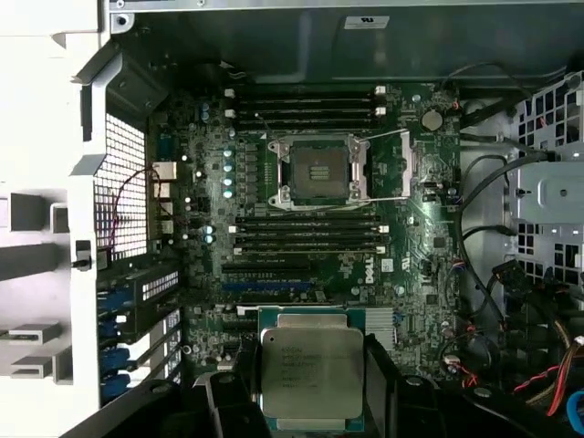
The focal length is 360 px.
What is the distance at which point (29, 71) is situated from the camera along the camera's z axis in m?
0.39

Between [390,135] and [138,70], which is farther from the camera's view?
[390,135]

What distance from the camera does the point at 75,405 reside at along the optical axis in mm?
224

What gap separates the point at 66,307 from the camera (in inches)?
15.40

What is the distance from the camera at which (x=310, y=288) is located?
35.1 centimetres

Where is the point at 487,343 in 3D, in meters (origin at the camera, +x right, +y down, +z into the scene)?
(0.197, 0.117, 0.356)

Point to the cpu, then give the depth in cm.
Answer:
[310,369], 14.8 cm

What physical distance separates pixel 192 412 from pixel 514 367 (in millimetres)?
339

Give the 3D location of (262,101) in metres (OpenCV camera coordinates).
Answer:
(-0.028, -0.126, 0.366)

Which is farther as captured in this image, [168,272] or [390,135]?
[390,135]

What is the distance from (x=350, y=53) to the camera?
304 mm

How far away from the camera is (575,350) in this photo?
276mm

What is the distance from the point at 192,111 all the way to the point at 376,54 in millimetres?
187

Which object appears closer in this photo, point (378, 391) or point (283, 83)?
point (378, 391)

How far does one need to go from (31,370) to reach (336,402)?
1.227 feet

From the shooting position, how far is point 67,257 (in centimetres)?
39.1

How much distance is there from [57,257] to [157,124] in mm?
185

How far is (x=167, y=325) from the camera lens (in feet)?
1.11
